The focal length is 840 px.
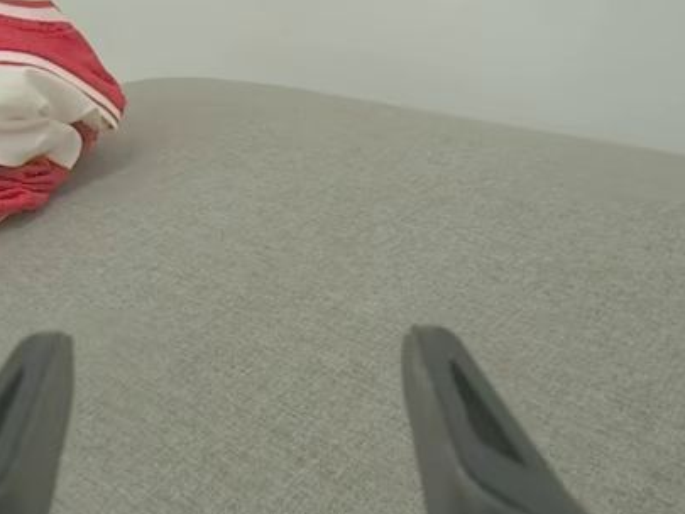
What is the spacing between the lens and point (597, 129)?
1.924ft

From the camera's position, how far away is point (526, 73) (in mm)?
602

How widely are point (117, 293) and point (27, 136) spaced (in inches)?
4.36

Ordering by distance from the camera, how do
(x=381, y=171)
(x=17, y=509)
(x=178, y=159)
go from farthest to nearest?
(x=178, y=159)
(x=381, y=171)
(x=17, y=509)

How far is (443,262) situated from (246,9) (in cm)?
50.9

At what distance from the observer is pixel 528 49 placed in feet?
1.953

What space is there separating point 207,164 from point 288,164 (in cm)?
4.3

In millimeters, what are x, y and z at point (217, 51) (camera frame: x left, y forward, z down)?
(117, 781, -190)

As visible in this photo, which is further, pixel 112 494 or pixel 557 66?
pixel 557 66

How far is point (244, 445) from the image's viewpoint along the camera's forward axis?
22.4cm

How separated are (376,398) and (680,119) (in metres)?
0.395

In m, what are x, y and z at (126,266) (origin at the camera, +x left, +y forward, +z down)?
(0.085, 0.321, 0.003)

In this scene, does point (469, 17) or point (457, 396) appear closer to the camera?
point (457, 396)

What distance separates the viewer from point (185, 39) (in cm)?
80.0

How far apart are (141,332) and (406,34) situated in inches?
17.03

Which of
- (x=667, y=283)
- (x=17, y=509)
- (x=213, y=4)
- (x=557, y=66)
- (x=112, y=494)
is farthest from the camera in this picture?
(x=213, y=4)

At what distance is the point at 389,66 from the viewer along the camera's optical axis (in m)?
0.670

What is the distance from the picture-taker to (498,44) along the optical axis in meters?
0.607

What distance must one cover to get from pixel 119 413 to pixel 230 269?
82 millimetres

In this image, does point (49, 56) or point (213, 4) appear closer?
point (49, 56)

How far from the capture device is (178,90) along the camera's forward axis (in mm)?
565

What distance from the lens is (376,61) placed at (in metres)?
0.676

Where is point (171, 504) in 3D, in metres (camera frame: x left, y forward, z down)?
(0.045, 0.209, 0.065)
